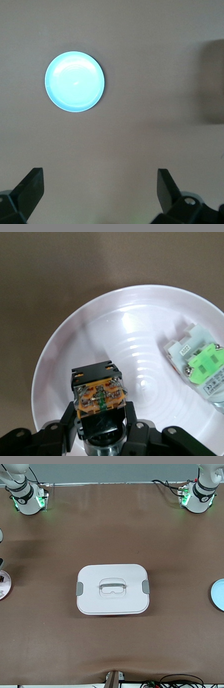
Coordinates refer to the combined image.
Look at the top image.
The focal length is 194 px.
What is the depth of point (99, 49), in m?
0.590
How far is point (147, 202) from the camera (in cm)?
66.1
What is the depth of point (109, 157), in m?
0.642
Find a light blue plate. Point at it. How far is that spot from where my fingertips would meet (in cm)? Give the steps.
Where the fingertips would meet: at (100, 179), depth ≈ 16.4 cm
Light blue plate: at (74, 81), depth ≈ 60.3 cm
Forward = object depth - fingertip depth = 60.3 - 16.4 = 43.9 cm
Right of the fingertips ≈ -10.9 cm
Down from the fingertips ≈ -14.0 cm
Total distance = sqrt(forward^2 + right^2 + down^2) = sqrt(43.9^2 + (-10.9)^2 + (-14.0)^2) = 47.3 cm
